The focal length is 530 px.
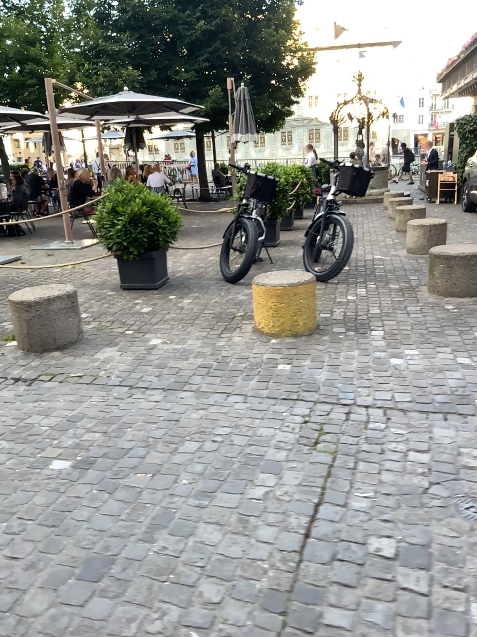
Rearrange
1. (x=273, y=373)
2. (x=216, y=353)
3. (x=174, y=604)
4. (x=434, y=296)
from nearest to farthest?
(x=174, y=604) < (x=273, y=373) < (x=216, y=353) < (x=434, y=296)

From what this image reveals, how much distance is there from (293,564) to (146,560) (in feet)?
1.62

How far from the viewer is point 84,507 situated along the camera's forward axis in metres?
2.09

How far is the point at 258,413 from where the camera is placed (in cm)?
286

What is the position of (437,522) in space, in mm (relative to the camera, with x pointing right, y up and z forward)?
(722, -761, 1915)

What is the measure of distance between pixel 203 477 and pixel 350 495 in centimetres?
62

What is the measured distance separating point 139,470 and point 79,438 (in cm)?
48

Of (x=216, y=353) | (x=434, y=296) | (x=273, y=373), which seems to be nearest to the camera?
(x=273, y=373)

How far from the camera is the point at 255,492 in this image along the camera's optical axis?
2.14 m

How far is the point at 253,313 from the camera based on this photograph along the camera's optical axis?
4031mm

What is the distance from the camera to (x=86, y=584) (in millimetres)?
1698

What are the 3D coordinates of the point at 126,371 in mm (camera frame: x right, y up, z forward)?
(-742, -396, 3553)

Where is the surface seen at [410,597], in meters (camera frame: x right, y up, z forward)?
(0.52, -0.86, 1.59)

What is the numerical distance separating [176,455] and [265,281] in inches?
73.9

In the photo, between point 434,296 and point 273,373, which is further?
point 434,296

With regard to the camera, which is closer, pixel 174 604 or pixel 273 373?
pixel 174 604

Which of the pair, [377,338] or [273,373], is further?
[377,338]

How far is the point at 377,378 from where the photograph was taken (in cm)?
324

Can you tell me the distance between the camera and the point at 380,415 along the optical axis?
9.07 feet

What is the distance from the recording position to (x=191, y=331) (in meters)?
4.29

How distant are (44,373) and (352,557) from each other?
253cm

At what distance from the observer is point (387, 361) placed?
3.49 m

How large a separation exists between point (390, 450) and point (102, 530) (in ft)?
4.25
